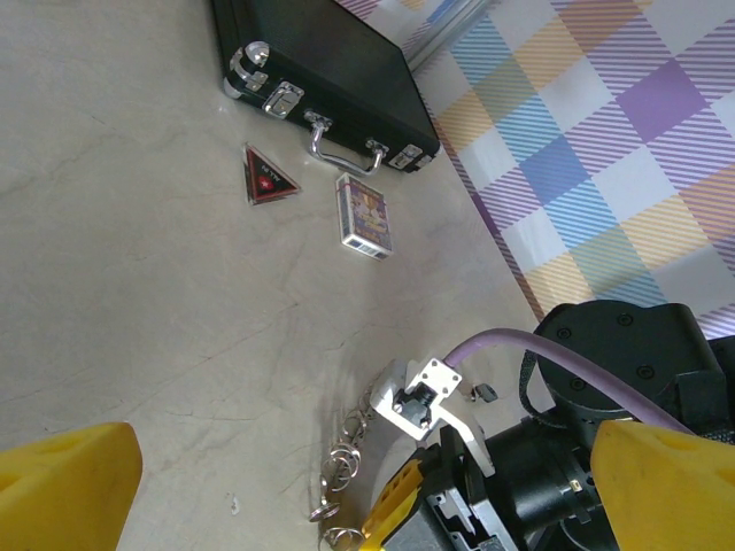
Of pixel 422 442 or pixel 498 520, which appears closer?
pixel 498 520

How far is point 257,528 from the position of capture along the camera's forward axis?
26.9cm

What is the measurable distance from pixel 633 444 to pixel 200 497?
24.4cm

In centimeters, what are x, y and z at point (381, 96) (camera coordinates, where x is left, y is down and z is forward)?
(-2.5, -21.3, 53.3)

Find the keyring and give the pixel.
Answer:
(342, 465)

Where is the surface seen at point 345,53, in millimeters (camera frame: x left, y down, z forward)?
(18, -259, 520)

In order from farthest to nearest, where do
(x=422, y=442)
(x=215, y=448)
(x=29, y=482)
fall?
(x=422, y=442)
(x=215, y=448)
(x=29, y=482)

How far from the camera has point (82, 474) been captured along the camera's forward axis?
7.7 centimetres

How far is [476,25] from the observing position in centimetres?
83.0

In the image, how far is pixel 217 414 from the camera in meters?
0.285

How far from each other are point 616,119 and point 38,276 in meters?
0.782

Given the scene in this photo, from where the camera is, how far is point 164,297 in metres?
0.298

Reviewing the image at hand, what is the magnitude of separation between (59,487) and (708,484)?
0.099 metres

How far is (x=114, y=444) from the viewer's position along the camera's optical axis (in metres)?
0.086

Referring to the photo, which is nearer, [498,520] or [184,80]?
[498,520]

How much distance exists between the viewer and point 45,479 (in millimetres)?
69

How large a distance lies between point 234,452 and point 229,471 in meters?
0.012

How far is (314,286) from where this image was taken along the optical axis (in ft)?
1.321
